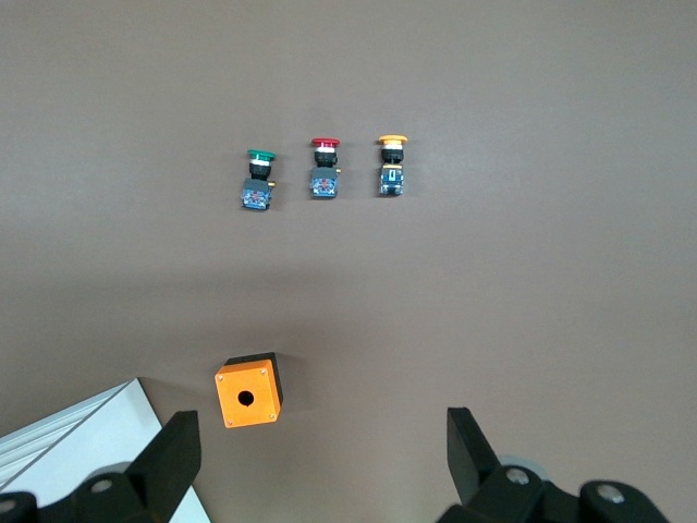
Input: Looking at this photo, would you say the surface at x=526, y=469 is nearer to the camera than the surface at x=182, y=289? Return a boolean.
Output: True
Input: Is the surface at x=115, y=498 nearer to the camera than the surface at x=449, y=169, or the other way round? Reply in plain English.
Output: Between the surface at x=115, y=498 and the surface at x=449, y=169, the nearer to the camera turns out to be the surface at x=115, y=498.
Input: How far is the surface at x=449, y=169 away from the surface at x=526, y=469? Reply in plain English.
Output: Between the surface at x=449, y=169 and the surface at x=526, y=469, the distance is 52 cm.
Input: What is the distance between the camera and the surface at x=171, y=357? Reply in plain English.
Output: The depth of the surface at x=171, y=357 is 62 cm.
Input: For the log: distance between the surface at x=307, y=470 and the surface at x=182, y=289? Reply in plain English.
Output: A string stretched from the surface at x=307, y=470 to the surface at x=182, y=289 would measure 34 cm.
Input: What distance is the surface at x=223, y=481 from the camera at? Reply in plain English.
Output: The range from the camera to the surface at x=223, y=481 is 65 cm.
Input: Quick one: depth of the surface at x=307, y=470? Reply in plain English.
Output: As far as I can tell, the surface at x=307, y=470 is 65 cm from the camera.
